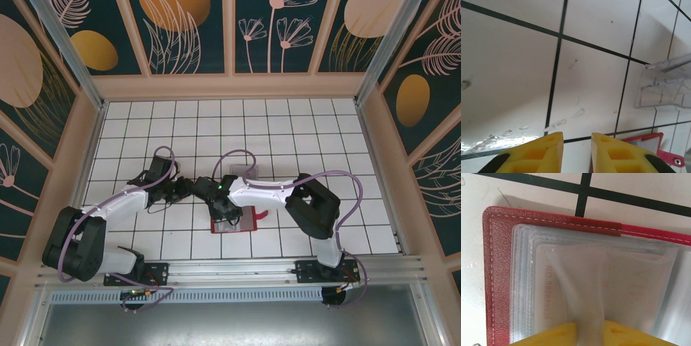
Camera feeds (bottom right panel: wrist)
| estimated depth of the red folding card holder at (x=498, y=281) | 95 millimetres |
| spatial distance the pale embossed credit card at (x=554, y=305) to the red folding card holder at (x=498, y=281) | 29 millimetres |
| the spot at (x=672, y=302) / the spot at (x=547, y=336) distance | 59 millimetres |
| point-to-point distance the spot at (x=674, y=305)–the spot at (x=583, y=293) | 44 millimetres |
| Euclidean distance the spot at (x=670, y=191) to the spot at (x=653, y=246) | 24 millimetres |
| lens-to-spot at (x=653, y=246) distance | 84 millimetres |
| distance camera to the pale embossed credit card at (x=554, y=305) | 92 millimetres |
